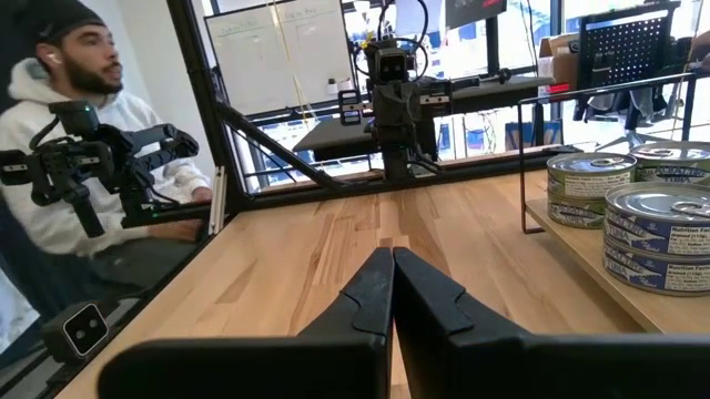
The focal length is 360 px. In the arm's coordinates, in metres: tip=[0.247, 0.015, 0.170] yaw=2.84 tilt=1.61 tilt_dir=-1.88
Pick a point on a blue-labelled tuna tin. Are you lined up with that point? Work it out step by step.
Blue-labelled tuna tin: at (667, 275)
Where the gripper would land if it went straight down: below the picture
Gap right in the picture ≈ 0.205 m
Gap up in the picture ≈ 0.143 m
Picture right, in the arm's axes = (cos(yaw), sin(yaw)) = (cos(2.84), sin(2.84)) = (-0.955, 0.297)
Picture up, in the arm's axes = (-sin(yaw), cos(yaw)) = (-0.297, -0.955)
Move = gap right · picture right + gap up · picture up = 0.205 · (-0.955, 0.297) + 0.143 · (-0.297, -0.955) = (-0.238, -0.076) m
Goal = tip + move = (0.247, 0.015) + (-0.238, -0.076) = (0.009, -0.061) m
Distance to move = √((-0.238)² + (-0.076)²) = 0.250 m
Lined up (within 0.02 m)? 0.250 ≥ 0.02, so no
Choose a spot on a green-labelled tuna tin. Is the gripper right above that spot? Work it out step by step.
Green-labelled tuna tin: at (585, 173)
Where the gripper would land if it went straight down: below the picture
Gap right in the picture ≈ 0.214 m
Gap up in the picture ≈ 0.270 m
Picture right, in the arm's axes = (cos(yaw), sin(yaw)) = (cos(2.84), sin(2.84)) = (-0.955, 0.297)
Picture up, in the arm's axes = (-sin(yaw), cos(yaw)) = (-0.297, -0.955)
Move = gap right · picture right + gap up · picture up = 0.214 · (-0.955, 0.297) + 0.270 · (-0.297, -0.955) = (-0.285, -0.194) m
Goal = tip + move = (0.247, 0.015) + (-0.285, -0.194) = (-0.038, -0.179) m
Distance to move = √((-0.285)² + (-0.194)²) = 0.345 m
Lined up (within 0.02 m)? 0.345 ≥ 0.02, so no
